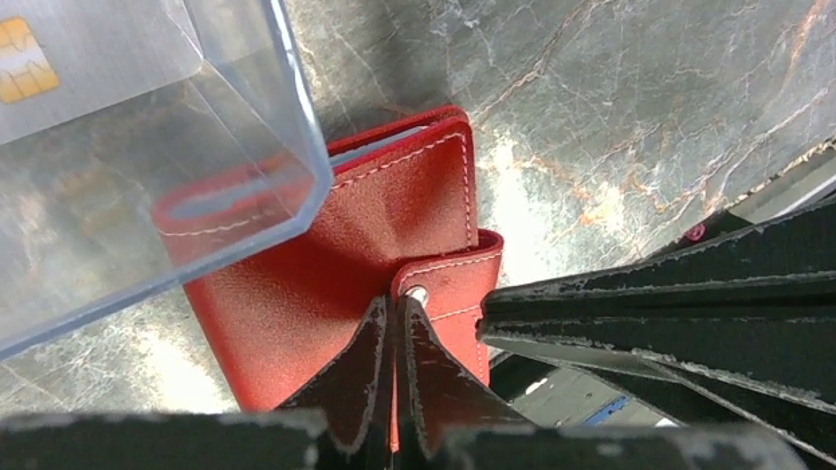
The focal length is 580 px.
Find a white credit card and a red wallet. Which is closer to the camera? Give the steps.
White credit card: at (8, 15), depth ≈ 8.3 cm
Red wallet: at (392, 239), depth ≈ 14.2 cm
Comparison: 8.3 < 14.2
Answer: white credit card
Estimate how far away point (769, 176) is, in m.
0.26
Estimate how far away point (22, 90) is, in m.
0.09
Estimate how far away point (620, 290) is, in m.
0.12
